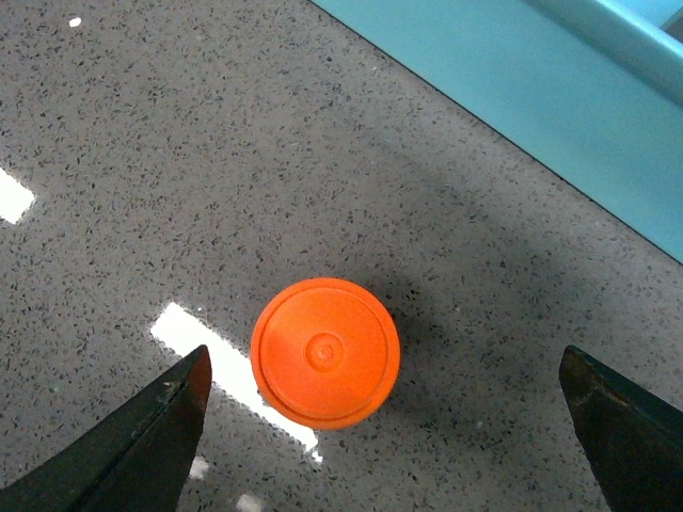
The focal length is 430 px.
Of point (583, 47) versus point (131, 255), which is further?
point (131, 255)

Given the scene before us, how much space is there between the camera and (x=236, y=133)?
216mm

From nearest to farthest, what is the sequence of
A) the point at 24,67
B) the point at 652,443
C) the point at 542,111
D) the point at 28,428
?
the point at 652,443
the point at 542,111
the point at 28,428
the point at 24,67

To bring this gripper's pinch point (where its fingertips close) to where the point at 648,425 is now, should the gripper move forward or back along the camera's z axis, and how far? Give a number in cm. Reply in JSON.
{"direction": "back", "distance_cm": 2.6}

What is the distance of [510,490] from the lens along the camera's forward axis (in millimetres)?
195

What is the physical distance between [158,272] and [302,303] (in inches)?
4.37

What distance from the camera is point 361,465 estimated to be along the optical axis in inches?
7.69

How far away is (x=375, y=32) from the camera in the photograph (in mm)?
208

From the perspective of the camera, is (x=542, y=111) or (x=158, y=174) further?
(x=158, y=174)

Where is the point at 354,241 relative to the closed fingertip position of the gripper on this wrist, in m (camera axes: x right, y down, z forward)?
(-0.002, -0.032, 0.109)

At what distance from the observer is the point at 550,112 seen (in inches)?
6.81

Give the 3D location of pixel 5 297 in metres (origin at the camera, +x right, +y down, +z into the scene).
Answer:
(-0.164, 0.018, 0.205)

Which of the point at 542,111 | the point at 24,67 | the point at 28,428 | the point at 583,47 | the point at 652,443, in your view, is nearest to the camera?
the point at 652,443

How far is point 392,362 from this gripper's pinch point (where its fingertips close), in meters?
0.027

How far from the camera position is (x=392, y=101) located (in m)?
0.219

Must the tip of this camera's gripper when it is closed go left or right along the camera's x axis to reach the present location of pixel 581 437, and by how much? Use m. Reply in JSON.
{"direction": "right", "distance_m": 0.045}

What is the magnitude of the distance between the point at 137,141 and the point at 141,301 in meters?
0.082

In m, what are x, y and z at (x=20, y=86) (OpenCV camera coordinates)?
(-0.168, -0.091, 0.219)

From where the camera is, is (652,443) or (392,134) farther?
(392,134)

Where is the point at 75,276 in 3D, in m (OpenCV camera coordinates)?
(-0.131, 0.008, 0.207)

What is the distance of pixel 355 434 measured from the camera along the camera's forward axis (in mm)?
197

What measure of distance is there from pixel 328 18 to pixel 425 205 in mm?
113

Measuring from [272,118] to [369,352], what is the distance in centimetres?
14.2

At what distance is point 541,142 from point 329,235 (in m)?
0.108

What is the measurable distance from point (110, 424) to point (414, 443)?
0.156 m

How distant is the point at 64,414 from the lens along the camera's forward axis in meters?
0.198

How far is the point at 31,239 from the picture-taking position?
209 mm
